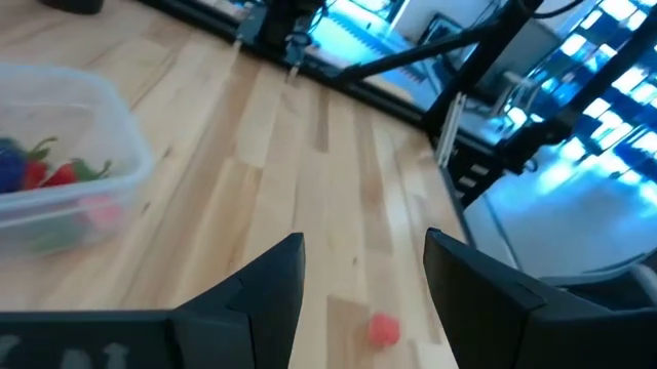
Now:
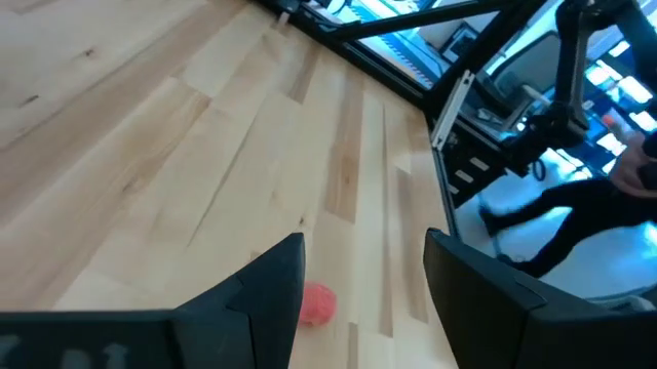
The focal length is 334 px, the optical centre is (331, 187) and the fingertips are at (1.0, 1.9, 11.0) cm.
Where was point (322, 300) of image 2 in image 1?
[389, 326]
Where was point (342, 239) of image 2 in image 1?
[387, 270]
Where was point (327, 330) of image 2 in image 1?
[395, 348]
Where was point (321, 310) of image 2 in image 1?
[390, 333]
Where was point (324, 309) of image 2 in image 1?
[392, 332]
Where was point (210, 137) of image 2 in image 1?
[272, 204]
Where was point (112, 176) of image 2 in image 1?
[219, 253]
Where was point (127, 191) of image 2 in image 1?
[232, 262]
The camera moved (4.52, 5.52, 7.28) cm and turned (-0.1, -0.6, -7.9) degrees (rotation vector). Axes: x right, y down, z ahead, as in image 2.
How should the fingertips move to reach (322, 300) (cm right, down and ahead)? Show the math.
Same point in image 1: (389, 326)
Lens distortion: small
With the camera's turn undone = (389, 326) rotated by (0.1, 0.6, 7.9) degrees = (373, 332)
Disparity in x = 373 - 322 = 51 px
Pixels from centre = 373 - 331 = 42 px
Depth = (focal length · move right - pixels from centre · move ahead) / disparity = (334 · 4.52 - 42 · 7.28) / 51 = (1509.68 - 305.76) / 51 = 1203.92 / 51 = 23.6 cm
Right of the camera = (x - centre x) · depth / focal length = (322 - 331) · 23.6 / 334 = -0.6 cm
Down from the camera = (y - centre y) · depth / focal length = (300 - 187) · 23.6 / 334 = 8.0 cm
Offset = (right, down, depth) - fingertips = (-0.6, 8.0, 23.6) - (1.0, 1.9, 11.0) = (-1.6, 6.1, 12.6) cm
Between the fingers? no
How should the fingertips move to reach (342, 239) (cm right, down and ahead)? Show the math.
Same point in image 1: (387, 270)
Lens distortion: small
With the camera's turn undone = (387, 270) rotated by (0.1, 0.6, 7.9) degrees = (379, 277)
Disparity in y = 277 - 239 = 38 px
Pixels from centre = 277 - 187 = 90 px
Depth = (focal length · move down - pixels from centre · move ahead) / disparity = (334 · 5.52 - 90 · 7.28) / 38 = (1843.68 - 655.2) / 38 = 1188.48 / 38 = 31.3 cm
Right of the camera = (x - centre x) · depth / focal length = (342 - 331) · 31.3 / 334 = 1.0 cm
Down from the camera = (y - centre y) · depth / focal length = (239 - 187) · 31.3 / 334 = 4.9 cm
Offset = (right, down, depth) - fingertips = (1.0, 4.9, 31.3) - (1.0, 1.9, 11.0) = (0.0, 3.0, 20.3) cm
Between the fingers? no
